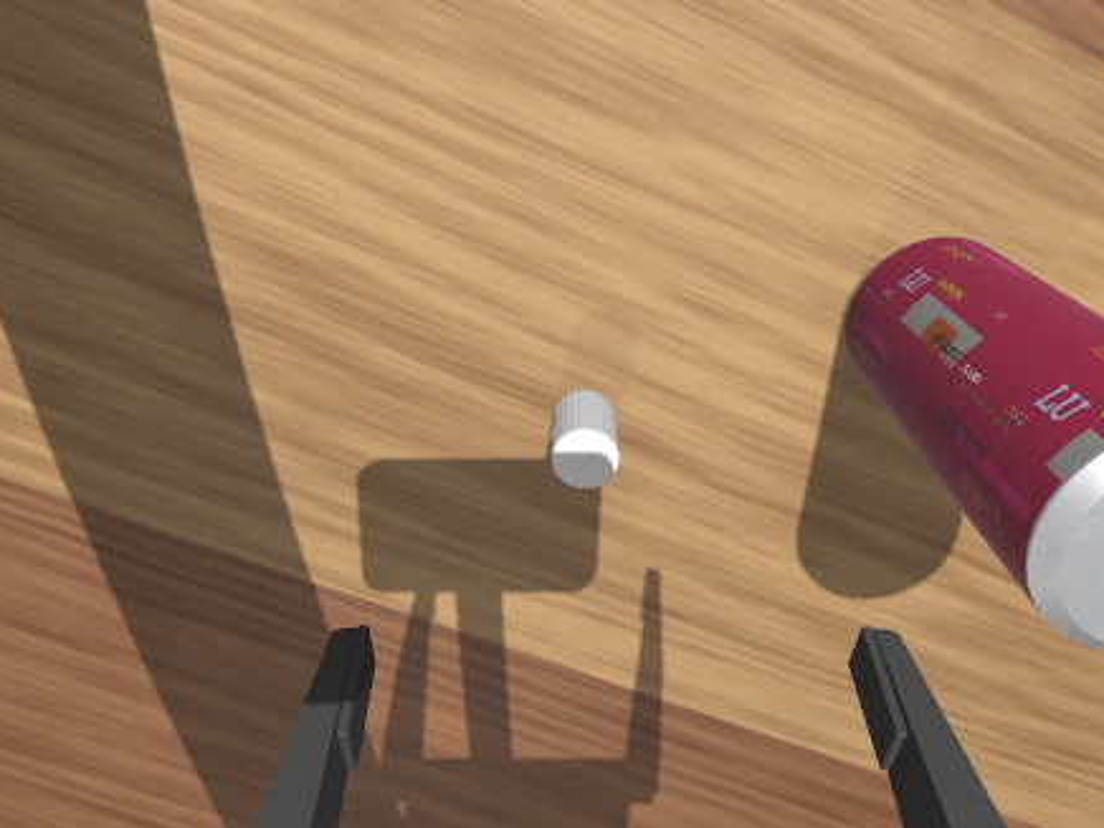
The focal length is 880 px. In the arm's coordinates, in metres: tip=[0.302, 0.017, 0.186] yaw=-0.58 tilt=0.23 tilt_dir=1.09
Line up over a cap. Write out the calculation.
Cap: pixel (583, 439)
Spot straight below the gripper: (591, 287)
Error right in the picture ≈ -0.001 m
Error up in the picture ≈ -0.039 m
Picture right, in the arm's axes = (cos(yaw), sin(yaw)) = (cos(-0.58), sin(-0.58)) = (0.836, -0.548)
Picture up, in the arm's axes = (-sin(yaw), cos(yaw)) = (0.548, 0.836)
Move = error right × picture right + error up × picture up = -0.001 × (0.836, -0.548) + (-0.039) × (0.548, 0.836) = (-0.022, -0.032) m
Target = tip + move = (0.302, 0.017) + (-0.022, -0.032) = (0.280, -0.015) m
Length of the move = √((-0.022)² + (-0.032)²) = 0.039 m
Lined up before moving (within 0.02 m)? 0.039 ≥ 0.02, so no
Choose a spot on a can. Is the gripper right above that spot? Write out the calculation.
Can: pixel (1085, 451)
Spot straight below the gripper: (591, 287)
Error right in the picture ≈ 0.087 m
Error up in the picture ≈ 0.010 m (as if seen from straight overhead; perspective puts the point's pixel below the landing spot)
Picture right, in the arm's axes = (cos(yaw), sin(yaw)) = (cos(-0.58), sin(-0.58)) = (0.836, -0.548)
Picture up, in the arm's axes = (-sin(yaw), cos(yaw)) = (0.548, 0.836)
Move = error right × picture right + error up × picture up = 0.087 × (0.836, -0.548) + 0.010 × (0.548, 0.836) = (0.078, -0.039) m
Target = tip + move = (0.302, 0.017) + (0.078, -0.039) = (0.380, -0.022) m
Length of the move = √(0.078² + (-0.039)²) = 0.087 m
Lined up (within 0.02 m)? 0.087 ≥ 0.02, so no
